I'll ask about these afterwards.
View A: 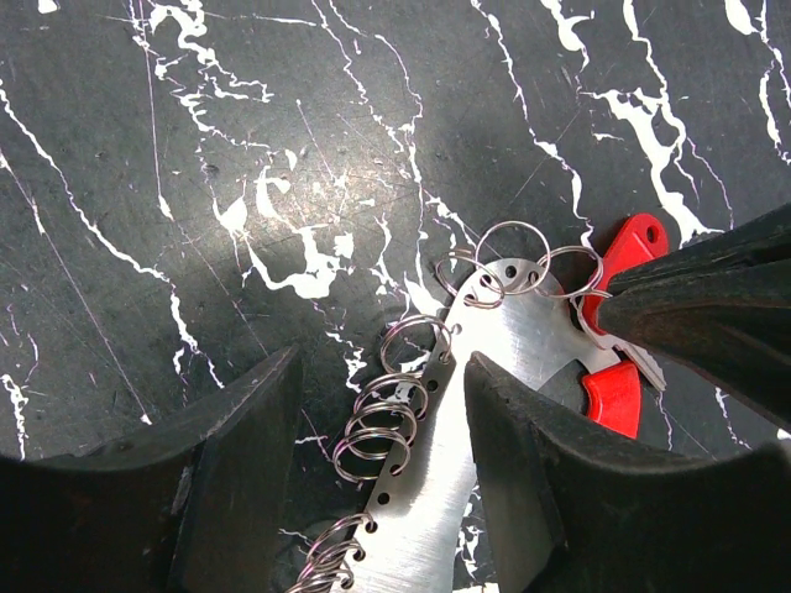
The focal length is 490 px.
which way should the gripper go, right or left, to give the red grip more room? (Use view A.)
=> Left.
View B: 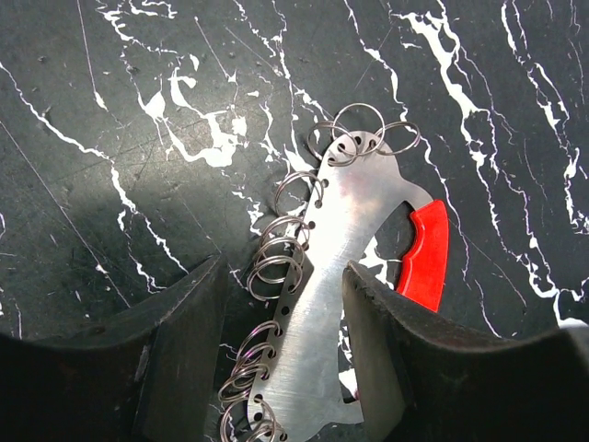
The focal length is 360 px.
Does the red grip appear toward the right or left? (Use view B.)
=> Right.
